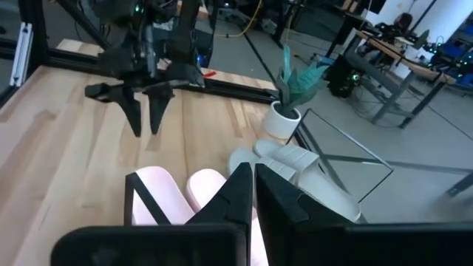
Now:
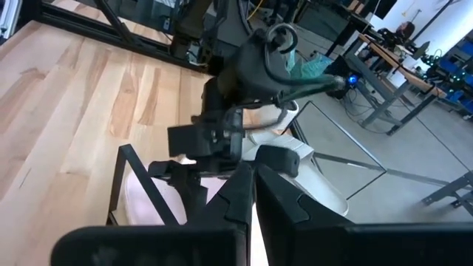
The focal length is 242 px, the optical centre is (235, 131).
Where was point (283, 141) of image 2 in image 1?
[287, 151]
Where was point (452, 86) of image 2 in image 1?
[460, 70]
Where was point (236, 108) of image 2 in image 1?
moved
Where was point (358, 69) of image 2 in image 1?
[360, 66]
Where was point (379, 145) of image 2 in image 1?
[392, 140]
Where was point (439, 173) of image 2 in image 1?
[461, 161]
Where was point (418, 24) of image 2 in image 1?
[415, 14]
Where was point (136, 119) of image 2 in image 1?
[143, 147]
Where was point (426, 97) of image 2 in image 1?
[435, 85]
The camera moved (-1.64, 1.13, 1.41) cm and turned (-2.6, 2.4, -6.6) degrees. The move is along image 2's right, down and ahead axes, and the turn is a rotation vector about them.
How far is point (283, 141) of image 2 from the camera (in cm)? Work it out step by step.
Same point in image 1: (287, 151)
Lens distortion: small
With the camera's turn undone = (287, 151) rotated by (2.6, -2.4, 6.6) degrees = (274, 145)
Shift in x = 274 - 283 = -9 px, too small to triangulate
Depth by eye ~ 51.3 cm
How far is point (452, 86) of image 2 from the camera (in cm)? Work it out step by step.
Same point in image 1: (460, 70)
Lens distortion: small
With the camera's turn undone = (460, 70) rotated by (2.6, -2.4, 6.6) degrees = (450, 86)
Shift in x = 450 - 452 = -2 px, too small to triangulate
Depth by eye ~ 332.5 cm
